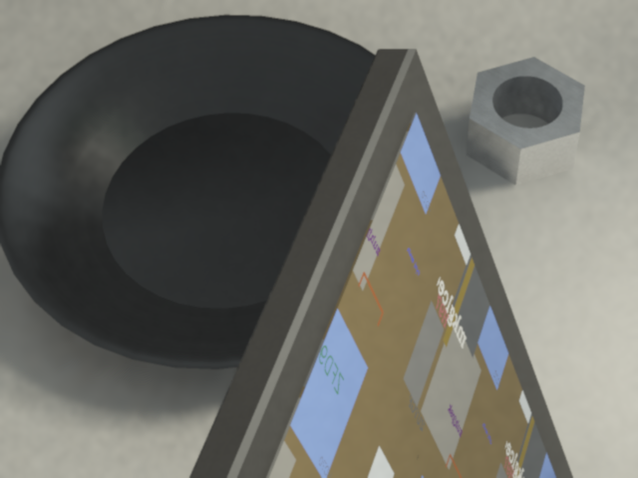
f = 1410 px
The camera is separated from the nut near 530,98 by 20 in.
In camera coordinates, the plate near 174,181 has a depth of 20 in.
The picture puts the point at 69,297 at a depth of 18 in.
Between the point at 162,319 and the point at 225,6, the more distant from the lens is the point at 225,6.
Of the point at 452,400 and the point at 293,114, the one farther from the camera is the point at 293,114.
